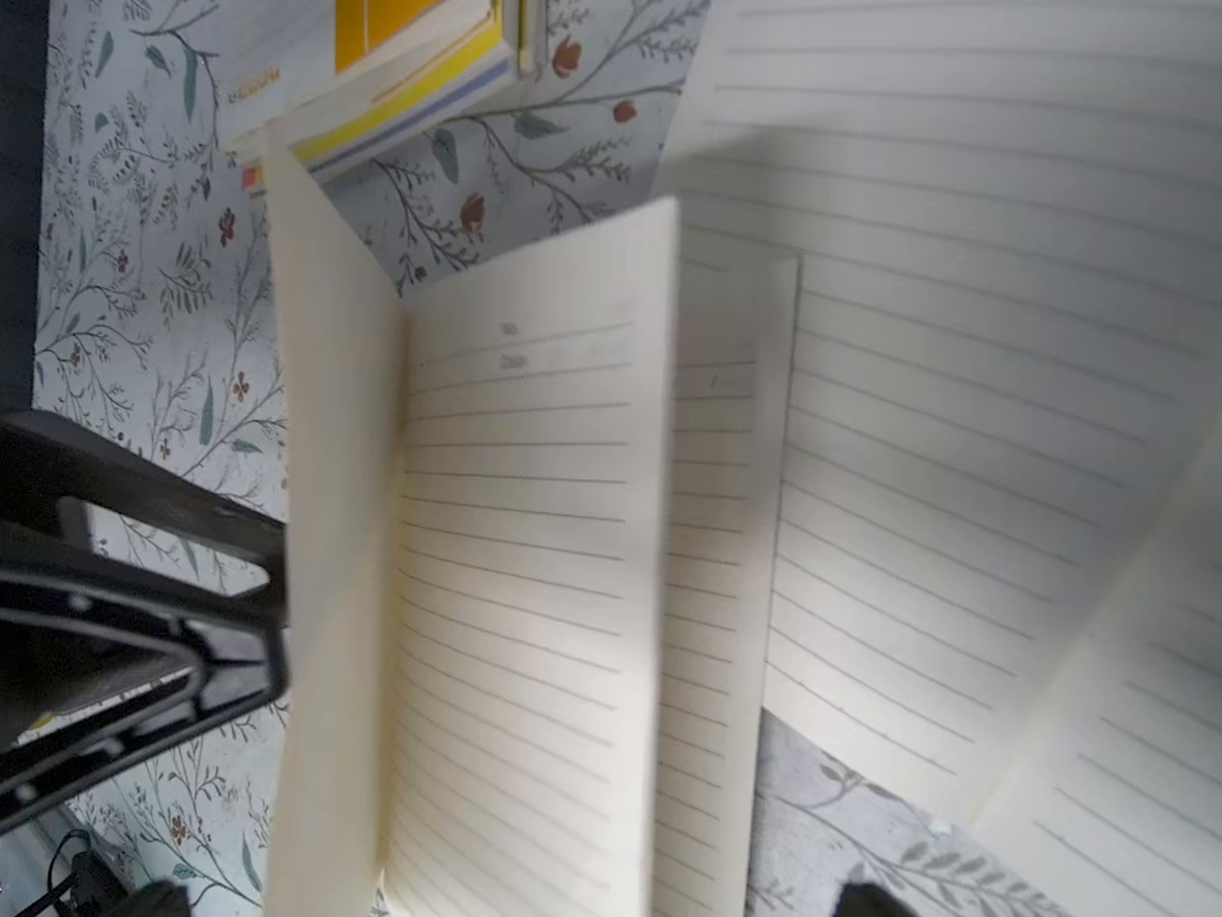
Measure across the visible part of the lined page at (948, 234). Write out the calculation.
Actual size: about 14.4 cm
Edge pixels: (691, 74), (1221, 404)
Size in the image = sqrt((1221 - 691)^2 + (404 - 74)^2) = 624 px
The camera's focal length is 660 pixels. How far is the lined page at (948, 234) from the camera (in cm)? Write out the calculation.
Depth = focal length * actual size / size in the image = 660 * 14.4 / 624 = 15.2 cm
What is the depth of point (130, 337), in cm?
41.6
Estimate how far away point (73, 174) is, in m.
0.470
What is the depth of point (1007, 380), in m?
0.145
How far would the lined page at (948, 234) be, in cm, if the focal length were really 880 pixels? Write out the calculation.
Depth = focal length * actual size / size in the image = 880 * 14.4 / 624 = 20.3 cm
